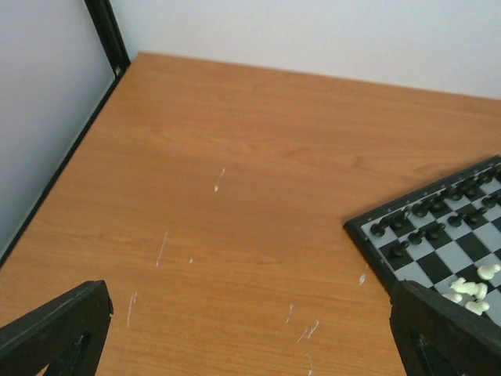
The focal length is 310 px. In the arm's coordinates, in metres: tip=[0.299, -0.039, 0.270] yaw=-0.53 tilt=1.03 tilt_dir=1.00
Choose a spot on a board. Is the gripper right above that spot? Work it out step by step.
Board: pixel (451, 252)
Spot straight below the gripper: (236, 366)
Error right in the picture: about 0.257 m
Error up in the picture: about 0.118 m
Picture right, in the arm's axes = (cos(yaw), sin(yaw)) = (cos(-0.53), sin(-0.53)) = (0.863, -0.506)
Picture up, in the arm's axes = (-sin(yaw), cos(yaw)) = (0.506, 0.863)
Move = error right * picture right + error up * picture up = 0.257 * (0.863, -0.506) + 0.118 * (0.506, 0.863) = (0.281, -0.028) m
Goal = tip + move = (0.299, -0.039) + (0.281, -0.028) = (0.580, -0.067) m
Length of the move = sqrt(0.281^2 + (-0.028)^2) = 0.282 m
Lined up (within 0.02 m)? 0.282 >= 0.02, so no
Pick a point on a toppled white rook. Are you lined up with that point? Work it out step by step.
Toppled white rook: pixel (472, 289)
Spot straight below the gripper: (236, 366)
Error right in the picture: about 0.261 m
Error up in the picture: about 0.073 m
Picture right, in the arm's axes = (cos(yaw), sin(yaw)) = (cos(-0.53), sin(-0.53)) = (0.863, -0.506)
Picture up, in the arm's axes = (-sin(yaw), cos(yaw)) = (0.506, 0.863)
Move = error right * picture right + error up * picture up = 0.261 * (0.863, -0.506) + 0.073 * (0.506, 0.863) = (0.262, -0.069) m
Goal = tip + move = (0.299, -0.039) + (0.262, -0.069) = (0.561, -0.108) m
Length of the move = sqrt(0.262^2 + (-0.069)^2) = 0.271 m
Lined up (within 0.02 m)? 0.271 >= 0.02, so no
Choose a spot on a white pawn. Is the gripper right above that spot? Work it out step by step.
White pawn: pixel (486, 272)
Spot straight below the gripper: (236, 366)
Error right in the picture: about 0.287 m
Error up in the picture: about 0.093 m
Picture right, in the arm's axes = (cos(yaw), sin(yaw)) = (cos(-0.53), sin(-0.53)) = (0.863, -0.506)
Picture up, in the arm's axes = (-sin(yaw), cos(yaw)) = (0.506, 0.863)
Move = error right * picture right + error up * picture up = 0.287 * (0.863, -0.506) + 0.093 * (0.506, 0.863) = (0.295, -0.065) m
Goal = tip + move = (0.299, -0.039) + (0.295, -0.065) = (0.594, -0.104) m
Length of the move = sqrt(0.295^2 + (-0.065)^2) = 0.302 m
Lined up (within 0.02 m)? 0.302 >= 0.02, so no
